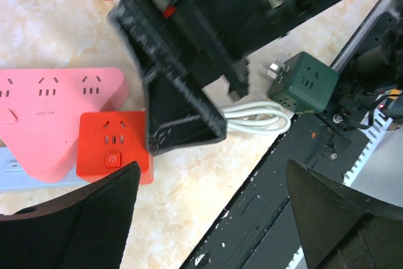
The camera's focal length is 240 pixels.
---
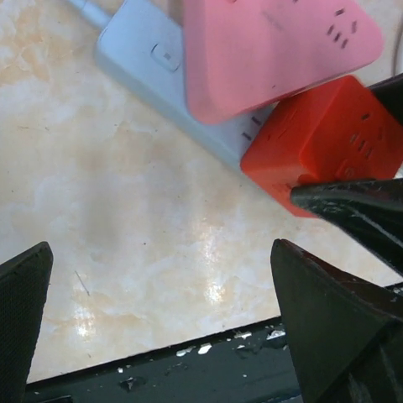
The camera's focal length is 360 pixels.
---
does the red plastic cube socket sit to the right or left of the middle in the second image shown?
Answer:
Right.
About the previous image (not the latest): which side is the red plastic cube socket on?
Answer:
Left.
